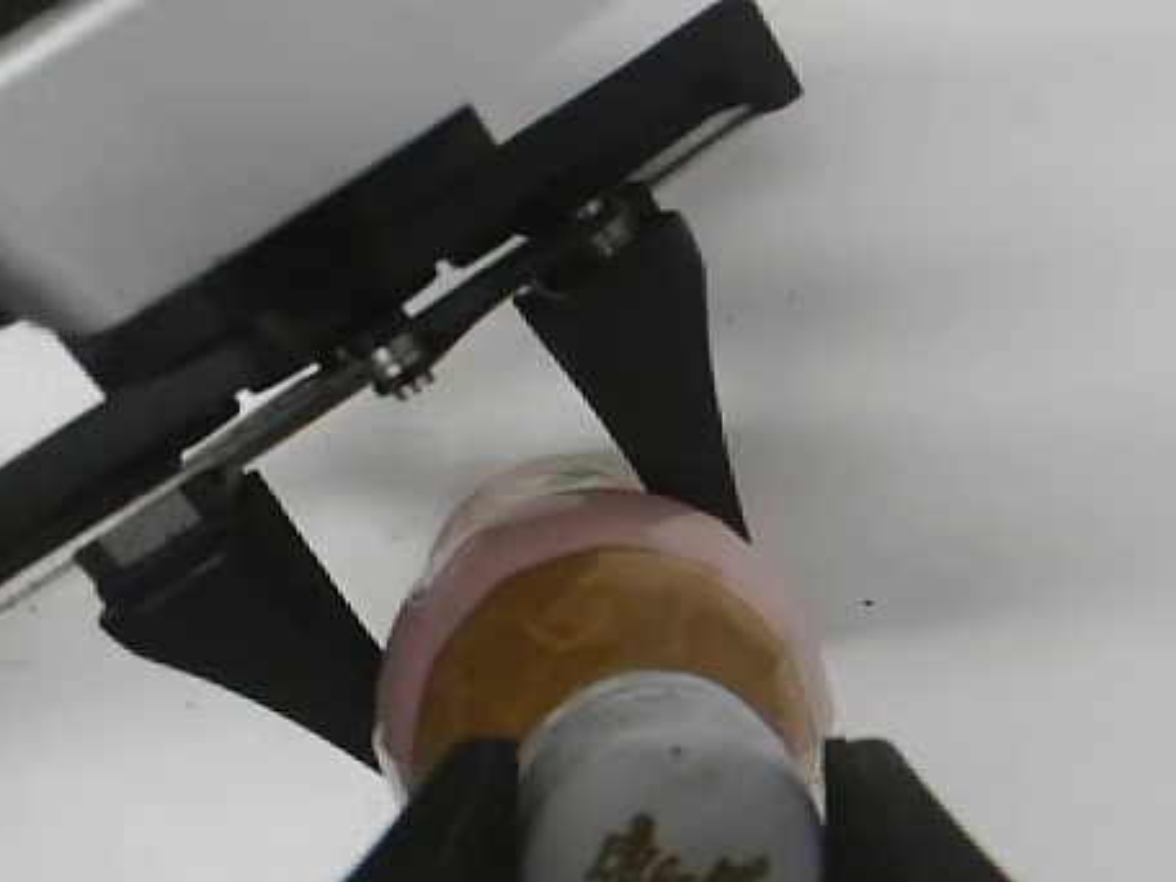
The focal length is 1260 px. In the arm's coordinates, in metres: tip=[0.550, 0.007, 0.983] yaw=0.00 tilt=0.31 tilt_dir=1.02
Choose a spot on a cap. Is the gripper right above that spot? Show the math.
Cap: pixel (669, 878)
Going straight down, the gripper lands at: (674, 837)
Offset right in the image: about -0.002 m
Offset up in the image: about 0.000 m
Image right, in the arm's axes = (cos(yaw), sin(yaw)) = (cos(0.00), sin(0.00)) = (1.000, 0.000)
Image up, in the arm's axes = (-sin(yaw), cos(yaw)) = (0.000, 1.000)
Move = offset right * image right + offset up * image up = -0.002 * (1.000, 0.000) + 0.000 * (0.000, 1.000) = (-0.002, 0.000) m
New position = tip + move = (0.550, 0.007) + (-0.002, 0.000) = (0.548, 0.007) m
Length of the move = sqrt((-0.002)^2 + 0.000^2) = 0.002 m
Lined up (within 0.02 m)? 0.002 < 0.02, so yes
